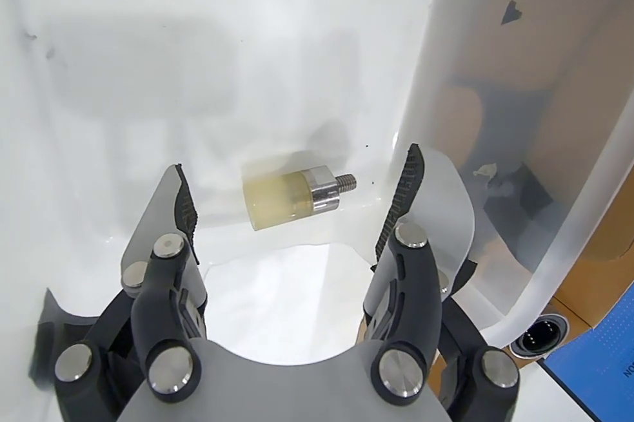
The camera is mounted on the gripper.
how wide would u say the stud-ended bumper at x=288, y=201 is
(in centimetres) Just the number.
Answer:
2.5
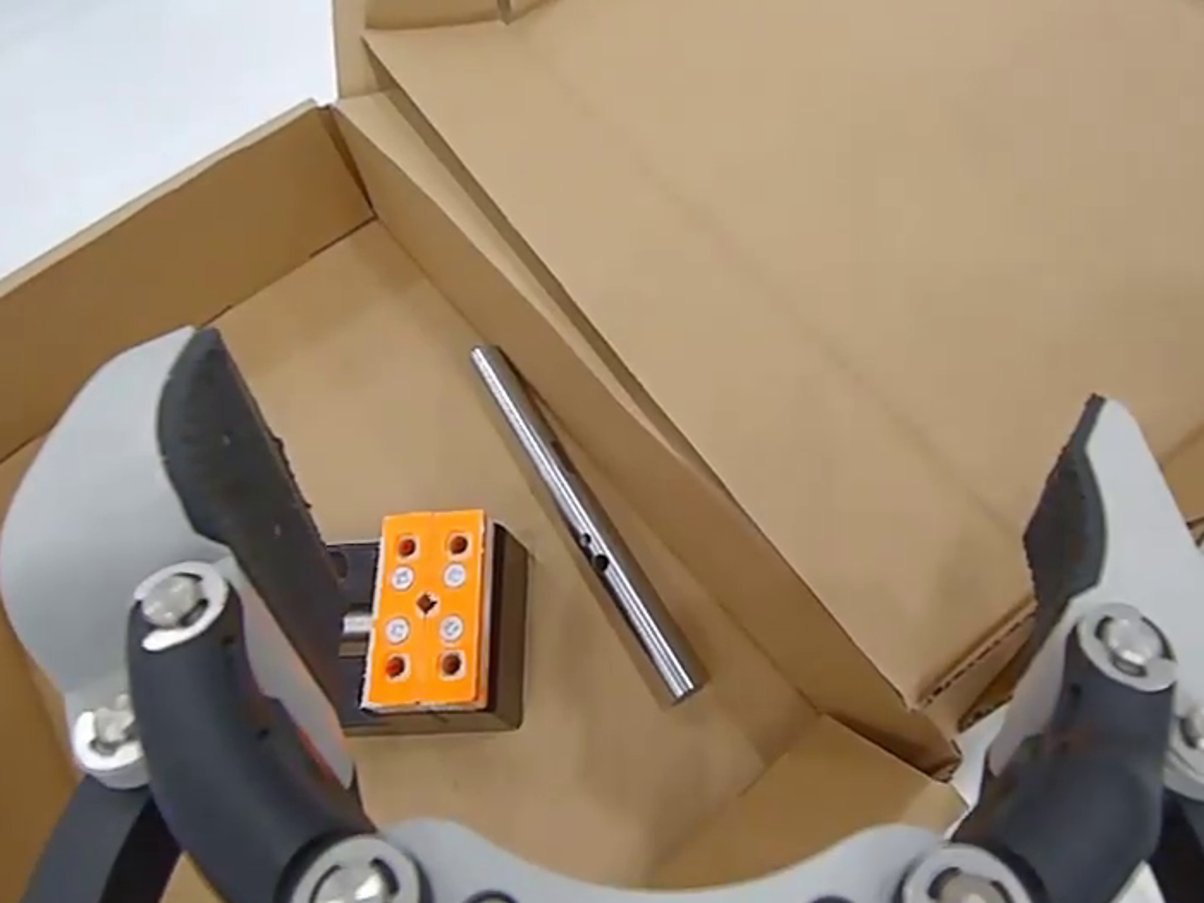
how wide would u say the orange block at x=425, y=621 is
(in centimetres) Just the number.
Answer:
3.5
